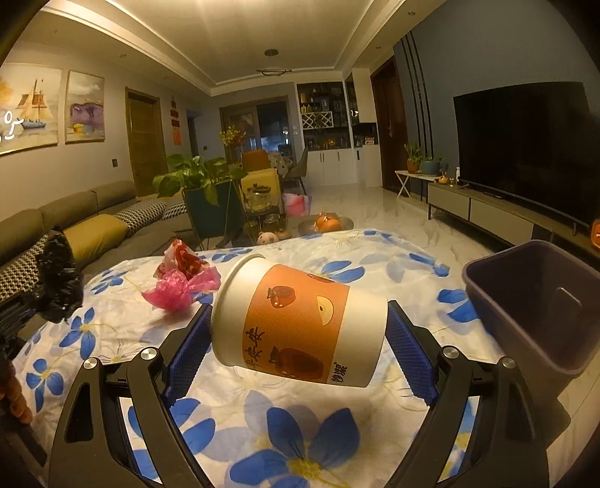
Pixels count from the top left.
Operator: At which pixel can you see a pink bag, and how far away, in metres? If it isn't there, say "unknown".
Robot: <176, 293>, 0.3 metres
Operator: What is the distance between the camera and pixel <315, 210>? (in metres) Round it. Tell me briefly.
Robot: Roughly 3.0 metres.
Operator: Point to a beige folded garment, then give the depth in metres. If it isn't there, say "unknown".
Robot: unknown
